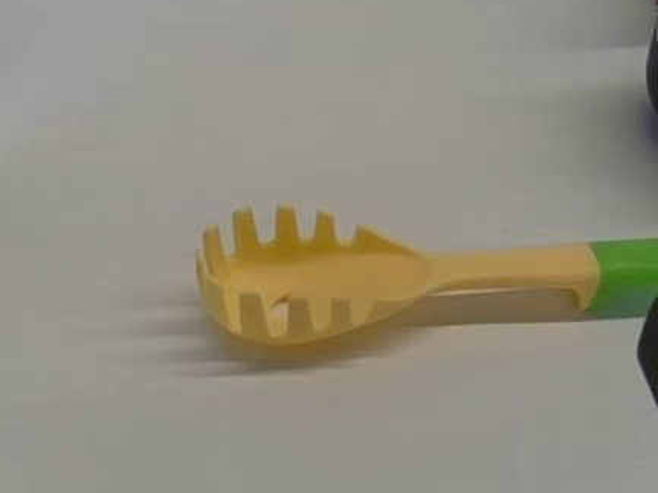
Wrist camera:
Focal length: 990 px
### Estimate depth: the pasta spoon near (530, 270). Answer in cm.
approx. 30 centimeters

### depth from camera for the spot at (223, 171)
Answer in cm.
approx. 36 centimeters

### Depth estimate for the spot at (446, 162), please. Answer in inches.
approx. 14 inches

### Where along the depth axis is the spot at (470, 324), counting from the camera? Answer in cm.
approx. 30 centimeters

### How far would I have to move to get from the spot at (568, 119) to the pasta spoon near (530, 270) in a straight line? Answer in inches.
approx. 4 inches

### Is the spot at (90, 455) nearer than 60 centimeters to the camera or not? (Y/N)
Y

